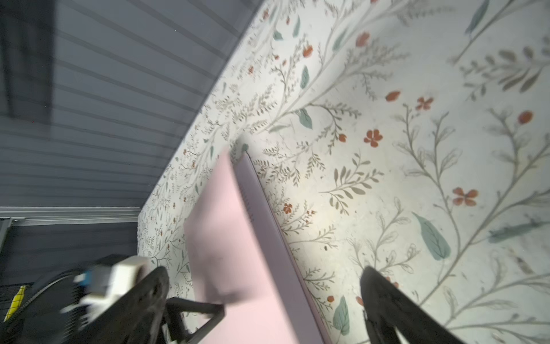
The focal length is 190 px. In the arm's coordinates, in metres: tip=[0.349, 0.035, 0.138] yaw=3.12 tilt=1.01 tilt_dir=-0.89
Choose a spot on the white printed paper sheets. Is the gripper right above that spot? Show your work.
White printed paper sheets: pixel (253, 205)
Where the gripper would land: (363, 247)
Error right in the image: about -0.161 m
Error up in the image: about 0.045 m
Image right, in the arm's axes = (cos(yaw), sin(yaw)) = (cos(3.12), sin(3.12)) = (-1.000, 0.022)
Image up, in the arm's axes = (-sin(yaw), cos(yaw)) = (-0.022, -1.000)
Move = error right * image right + error up * image up = -0.161 * (-1.000, 0.022) + 0.045 * (-0.022, -1.000) = (0.160, -0.049) m
New position = tip + move = (0.349, 0.035) + (0.160, -0.049) = (0.509, -0.014) m
Length of the move = sqrt(0.160^2 + (-0.049)^2) = 0.167 m
Lined up (within 0.02 m)? 0.167 >= 0.02, so no
